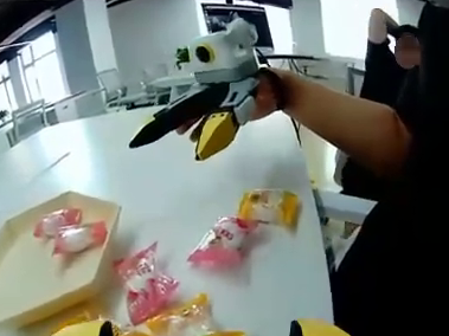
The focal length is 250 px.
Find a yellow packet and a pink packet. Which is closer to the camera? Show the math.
Yellow packet: pixel (186, 328), depth ≈ 15.2 cm
Pink packet: pixel (220, 247), depth ≈ 21.5 cm
Depths: 15.2 < 21.5
Answer: yellow packet
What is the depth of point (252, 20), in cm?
88.9
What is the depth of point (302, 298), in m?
0.179
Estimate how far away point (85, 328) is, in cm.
9.0
